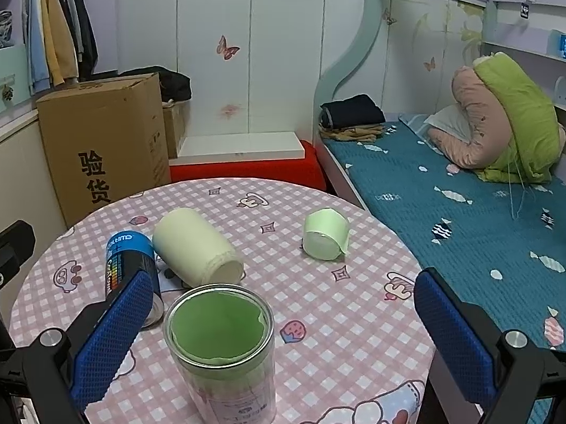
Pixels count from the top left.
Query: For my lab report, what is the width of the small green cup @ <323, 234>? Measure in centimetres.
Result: My estimate is 6.0 centimetres.
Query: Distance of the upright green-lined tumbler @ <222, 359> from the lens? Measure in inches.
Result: It's about 6.3 inches away.
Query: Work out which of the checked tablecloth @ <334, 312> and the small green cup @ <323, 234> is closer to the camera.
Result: The checked tablecloth is closer to the camera.
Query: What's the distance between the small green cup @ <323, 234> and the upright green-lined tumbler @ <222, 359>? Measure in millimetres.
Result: It's about 265 millimetres.
